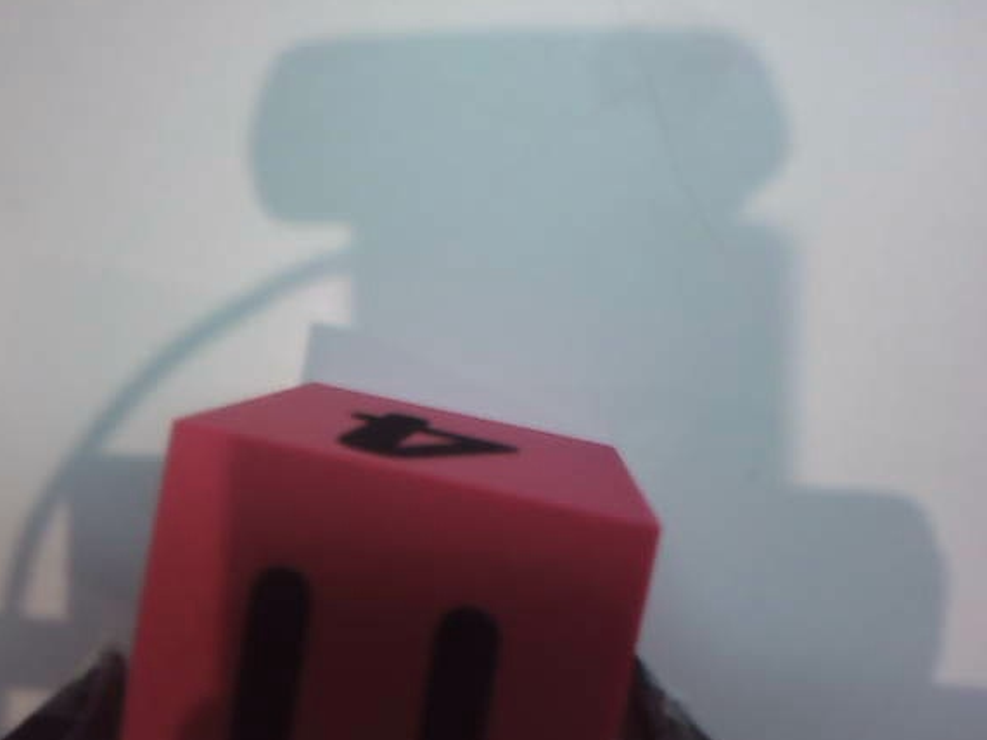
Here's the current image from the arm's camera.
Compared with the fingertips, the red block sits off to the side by 0.4 cm to the right.
